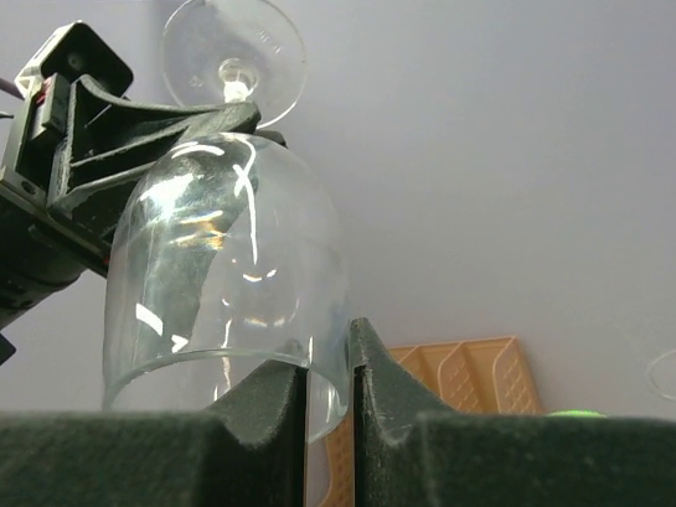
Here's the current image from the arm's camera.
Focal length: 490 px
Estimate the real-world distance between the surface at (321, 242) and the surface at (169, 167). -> 59 mm
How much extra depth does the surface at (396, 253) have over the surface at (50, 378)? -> 206 mm
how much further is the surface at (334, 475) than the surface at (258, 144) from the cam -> 622 mm
